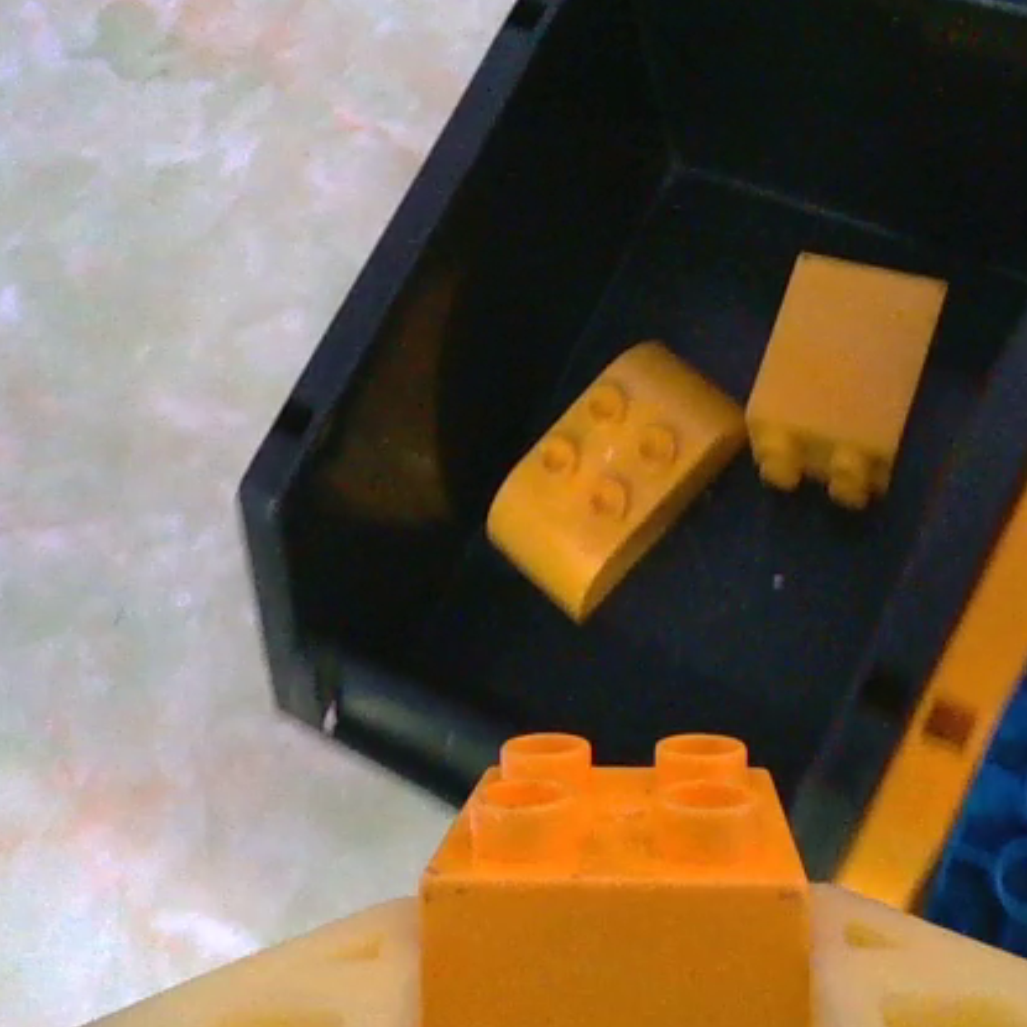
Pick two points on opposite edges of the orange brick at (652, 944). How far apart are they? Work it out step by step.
Actual span ≈ 2.9 cm
Endpoints: (421, 944), (810, 944)
Apparent span = 810 − 421 = 389 px
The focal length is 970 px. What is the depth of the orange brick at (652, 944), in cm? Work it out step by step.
Distance from the camera = focal length × actual span / apparent span = 970 × 2.9 / 389 = 7.2 cm
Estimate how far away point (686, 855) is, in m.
0.076
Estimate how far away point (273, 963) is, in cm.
7.7
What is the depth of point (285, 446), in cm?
17.4
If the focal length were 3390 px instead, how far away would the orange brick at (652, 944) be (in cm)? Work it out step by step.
Distance from the camera = focal length × actual span / apparent span = 3390 × 2.9 / 389 = 25.3 cm
